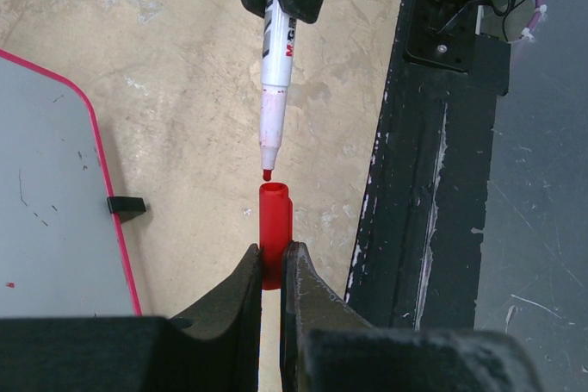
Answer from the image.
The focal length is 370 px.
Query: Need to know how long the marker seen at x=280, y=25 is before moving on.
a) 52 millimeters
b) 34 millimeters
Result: a) 52 millimeters
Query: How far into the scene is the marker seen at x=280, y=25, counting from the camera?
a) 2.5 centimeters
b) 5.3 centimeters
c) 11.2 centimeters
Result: c) 11.2 centimeters
